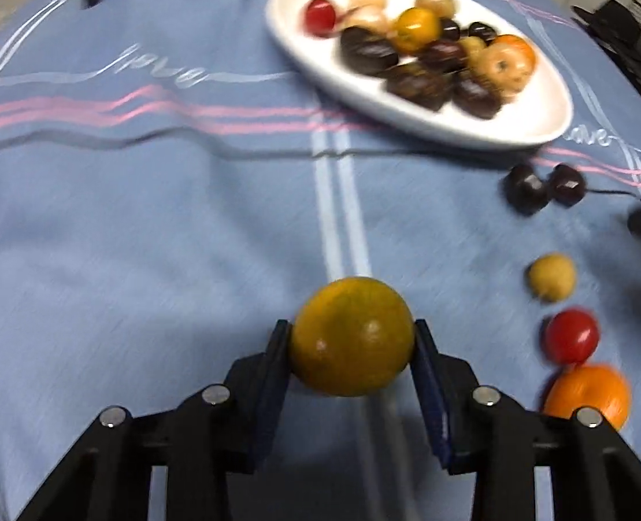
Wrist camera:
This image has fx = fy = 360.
> How far away does the spot at [490, 428] sit from the point where this was shot? Tell me briefly.
The spot at [490, 428] sits 6.6 cm from the camera.
> For this photo, is the spot at [521, 426] or the spot at [610, 284] closer to the camera? Answer in a sentence.
Depth-wise, of the spot at [521, 426] and the spot at [610, 284], the nearer is the spot at [521, 426].
> The spot at [374, 429] is it farther from camera than the spot at [300, 260]?
No.
> Please identify which of the spot at [306, 85] and the spot at [60, 384] is nearest the camera. Answer in a sentence.
The spot at [306, 85] and the spot at [60, 384] differ in depth, and the closer of them is the spot at [60, 384].
> Give the 3D distance separating the spot at [610, 284] and the spot at [300, 260]. Answer in a sentence.
Between the spot at [610, 284] and the spot at [300, 260], the distance is 20.7 cm.
> What's the straight distance from the spot at [521, 426] over to the spot at [60, 384]? Answer in a sentence.
Taking depth into account, the spot at [521, 426] and the spot at [60, 384] are 16.5 cm apart.
> What is the distance between the spot at [374, 429] and the spot at [306, 85], measured point to point? Answer in a sentence.
The distance of the spot at [374, 429] from the spot at [306, 85] is about 20.5 cm.
